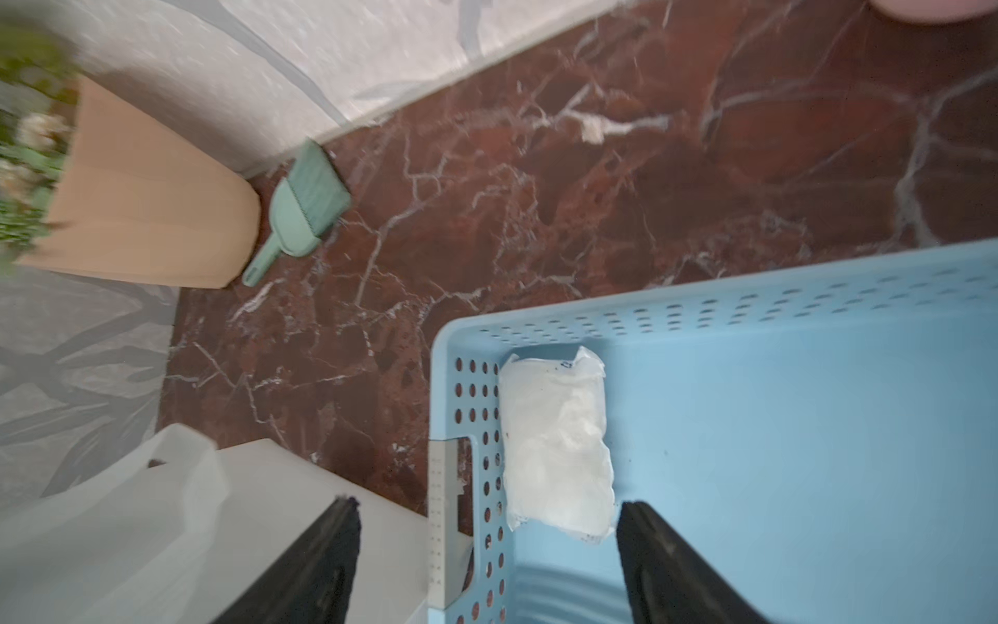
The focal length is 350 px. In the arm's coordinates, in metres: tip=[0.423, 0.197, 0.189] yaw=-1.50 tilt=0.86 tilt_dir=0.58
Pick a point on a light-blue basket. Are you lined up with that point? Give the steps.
Light-blue basket: at (757, 302)
Going straight down, the gripper lands at: (604, 459)
Gap right in the picture ≈ 0.084 m
Gap up in the picture ≈ 0.075 m
Picture right, in the arm's axes = (cos(yaw), sin(yaw)) = (cos(-1.50), sin(-1.50)) = (0.071, -0.997)
Picture up, in the arm's axes = (-sin(yaw), cos(yaw)) = (0.997, 0.071)
Move = gap right * picture right + gap up * picture up = 0.084 * (0.071, -0.997) + 0.075 * (0.997, 0.071) = (0.081, -0.078) m
Target = tip + move = (0.423, 0.197) + (0.081, -0.078) = (0.504, 0.119) m
Length of the move = sqrt(0.081^2 + (-0.078)^2) = 0.112 m
Lined up (within 0.02 m)? 0.112 >= 0.02, so no
